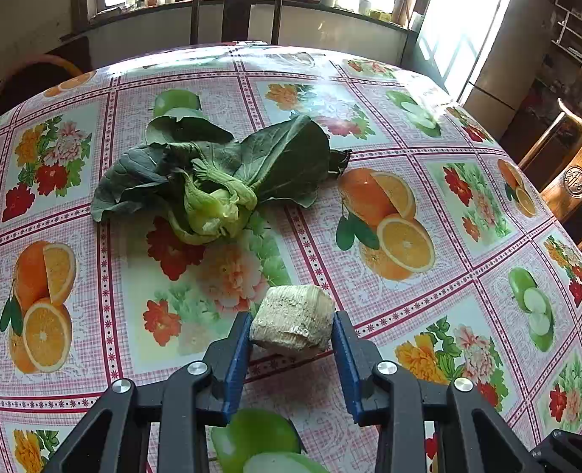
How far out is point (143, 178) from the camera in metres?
0.143

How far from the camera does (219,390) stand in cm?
6.9

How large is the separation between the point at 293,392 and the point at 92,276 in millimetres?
131

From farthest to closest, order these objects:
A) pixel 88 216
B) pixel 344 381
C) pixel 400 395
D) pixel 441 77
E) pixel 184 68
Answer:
pixel 441 77, pixel 184 68, pixel 88 216, pixel 344 381, pixel 400 395

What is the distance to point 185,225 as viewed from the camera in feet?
0.435

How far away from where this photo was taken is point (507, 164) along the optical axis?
264mm

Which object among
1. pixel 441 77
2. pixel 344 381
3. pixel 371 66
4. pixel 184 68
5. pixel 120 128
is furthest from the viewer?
pixel 441 77

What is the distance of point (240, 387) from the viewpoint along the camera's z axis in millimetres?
80

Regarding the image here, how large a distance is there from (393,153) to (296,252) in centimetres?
13.5

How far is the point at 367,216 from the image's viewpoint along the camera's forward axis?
0.176 meters

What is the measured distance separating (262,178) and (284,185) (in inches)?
0.57

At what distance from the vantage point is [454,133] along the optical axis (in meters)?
0.258

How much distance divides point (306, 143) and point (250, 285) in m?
0.097

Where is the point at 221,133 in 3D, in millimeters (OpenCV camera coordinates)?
(-49, -74, 171)

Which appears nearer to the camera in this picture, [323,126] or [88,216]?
[88,216]

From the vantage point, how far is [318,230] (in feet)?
0.540

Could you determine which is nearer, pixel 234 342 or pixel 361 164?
pixel 234 342

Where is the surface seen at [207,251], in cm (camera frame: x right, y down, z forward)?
(-4.7, 0.9, 14.4)

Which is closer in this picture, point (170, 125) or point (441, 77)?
point (170, 125)

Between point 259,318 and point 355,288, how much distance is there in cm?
6.7

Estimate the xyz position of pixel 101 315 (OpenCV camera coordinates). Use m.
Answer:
(-0.105, 0.042, 0.111)

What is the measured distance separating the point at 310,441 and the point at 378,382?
0.060 m

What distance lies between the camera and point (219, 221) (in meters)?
0.128
